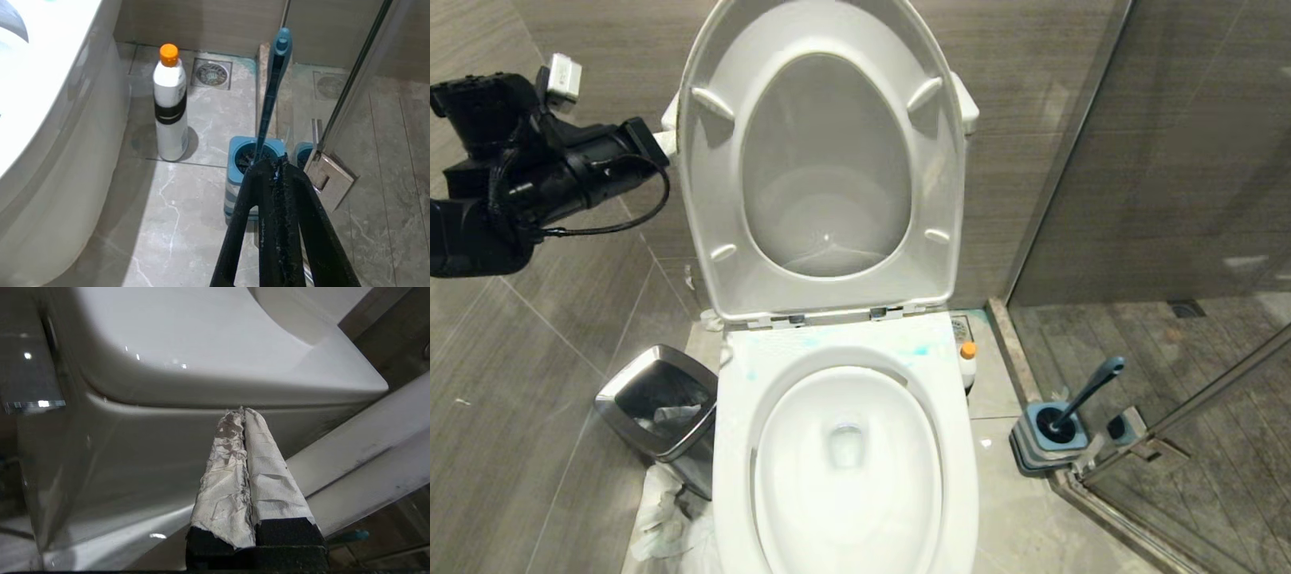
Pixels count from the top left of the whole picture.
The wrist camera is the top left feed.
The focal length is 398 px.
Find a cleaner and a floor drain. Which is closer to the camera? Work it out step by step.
Cleaner: at (171, 103), depth ≈ 72.6 cm
Floor drain: at (212, 73), depth ≈ 100.9 cm
Depths: 72.6 < 100.9
Closer: cleaner
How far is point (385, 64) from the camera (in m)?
0.388
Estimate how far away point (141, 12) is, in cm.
95.2
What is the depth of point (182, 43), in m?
1.016
